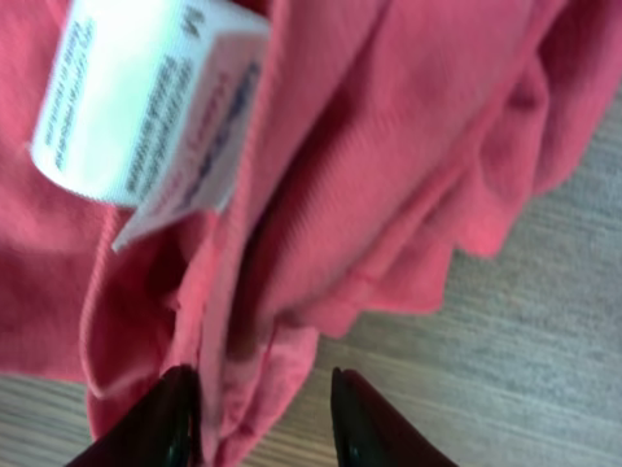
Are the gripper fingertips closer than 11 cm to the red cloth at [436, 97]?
yes
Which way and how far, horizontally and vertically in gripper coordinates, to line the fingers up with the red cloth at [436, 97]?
right by 3.8 cm, up by 5.9 cm
